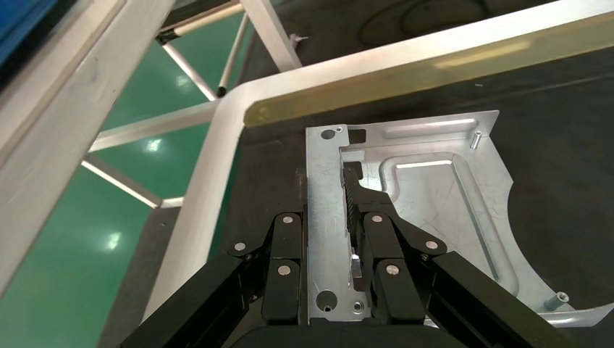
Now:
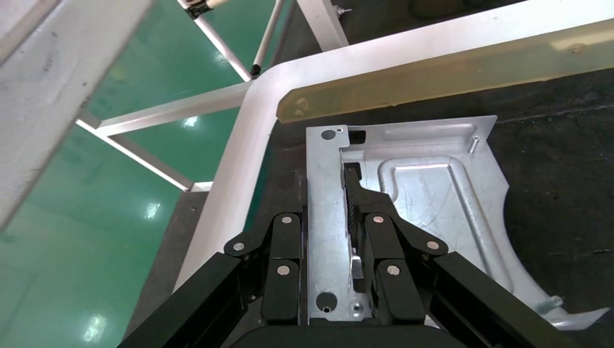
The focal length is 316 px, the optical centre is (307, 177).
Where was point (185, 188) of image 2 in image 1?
[155, 205]
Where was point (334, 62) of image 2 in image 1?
[291, 80]
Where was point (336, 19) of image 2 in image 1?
[291, 47]
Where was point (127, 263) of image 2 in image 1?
[96, 281]
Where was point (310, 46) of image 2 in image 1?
[269, 69]
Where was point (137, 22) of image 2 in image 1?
[144, 49]
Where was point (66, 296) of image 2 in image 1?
[32, 318]
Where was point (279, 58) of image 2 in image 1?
[244, 79]
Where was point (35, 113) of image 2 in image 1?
[87, 108]
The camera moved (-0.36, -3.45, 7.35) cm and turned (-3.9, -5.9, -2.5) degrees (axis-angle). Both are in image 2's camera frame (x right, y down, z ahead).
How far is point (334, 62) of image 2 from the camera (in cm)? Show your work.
Match in image 1: (291, 80)
Lens distortion: small
Without the rotation = (291, 80) rotated by (3.9, 5.9, 2.5) degrees = (328, 56)
Parallax in x = 328 − 334 = -6 px, too small to triangulate
Depth by eye ≈ 35.3 cm
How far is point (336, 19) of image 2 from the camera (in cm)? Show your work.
Match in image 1: (291, 47)
Lens distortion: small
Without the rotation = (291, 47) rotated by (3.9, 5.9, 2.5) degrees = (330, 21)
Parallax in x = 330 − 336 = -6 px, too small to triangulate
Depth by eye ≈ 40.9 cm
